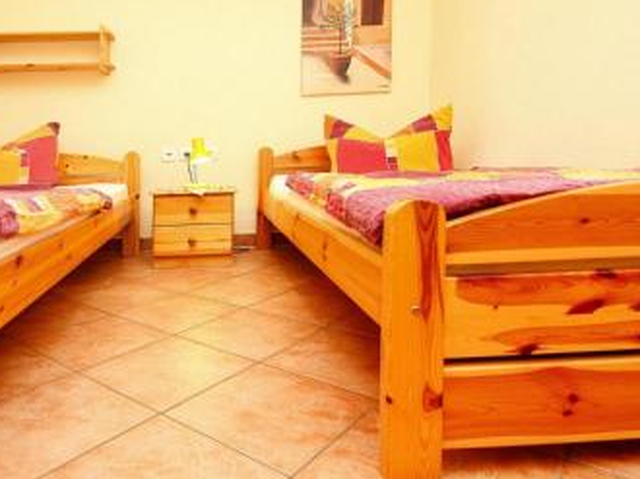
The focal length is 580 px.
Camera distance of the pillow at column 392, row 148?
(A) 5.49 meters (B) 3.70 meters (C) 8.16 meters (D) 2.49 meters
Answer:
B
